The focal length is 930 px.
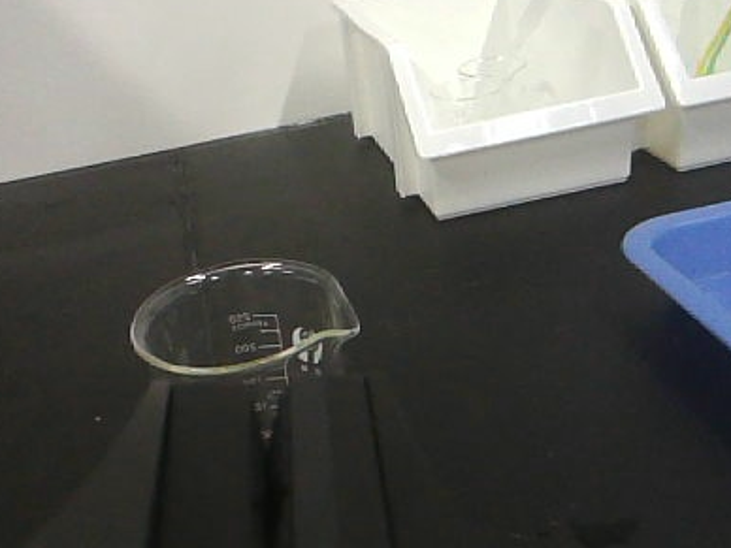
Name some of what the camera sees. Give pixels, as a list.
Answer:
- glass beaker (243,326)

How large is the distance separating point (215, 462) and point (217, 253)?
0.52m

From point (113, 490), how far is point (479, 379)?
374 millimetres

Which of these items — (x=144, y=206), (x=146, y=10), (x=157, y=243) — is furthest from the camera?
(x=146, y=10)

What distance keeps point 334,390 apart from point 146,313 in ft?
0.83

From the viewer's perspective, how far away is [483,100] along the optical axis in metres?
0.74

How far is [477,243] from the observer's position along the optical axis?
0.58 metres

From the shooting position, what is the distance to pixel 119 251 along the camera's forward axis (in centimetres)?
63.1

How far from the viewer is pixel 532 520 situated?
1.220 feet

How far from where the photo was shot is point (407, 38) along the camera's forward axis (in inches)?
29.79

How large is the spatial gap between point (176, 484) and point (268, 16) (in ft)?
2.42

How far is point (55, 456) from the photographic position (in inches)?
17.21

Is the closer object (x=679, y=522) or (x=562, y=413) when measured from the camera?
(x=679, y=522)

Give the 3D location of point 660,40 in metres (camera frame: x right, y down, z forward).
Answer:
(0.181, -0.145, 0.591)

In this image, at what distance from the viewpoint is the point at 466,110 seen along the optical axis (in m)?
0.73

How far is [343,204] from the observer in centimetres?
65.4

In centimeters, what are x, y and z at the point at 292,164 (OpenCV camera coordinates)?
(-5.7, -8.6, 73.7)

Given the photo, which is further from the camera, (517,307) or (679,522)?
(517,307)
